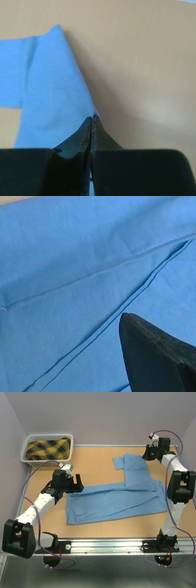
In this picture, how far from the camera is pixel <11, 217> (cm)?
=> The camera is 23.8 cm from pixel <11, 217>.
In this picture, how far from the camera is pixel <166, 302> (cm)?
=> The camera is 30.6 cm from pixel <166, 302>.
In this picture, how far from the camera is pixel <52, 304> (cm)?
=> The camera is 25.9 cm from pixel <52, 304>.
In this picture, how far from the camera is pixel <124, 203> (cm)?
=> The camera is 28.2 cm from pixel <124, 203>.
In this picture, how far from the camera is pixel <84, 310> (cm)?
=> The camera is 27.2 cm from pixel <84, 310>.
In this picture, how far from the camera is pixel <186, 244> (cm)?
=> The camera is 31.0 cm from pixel <186, 244>.
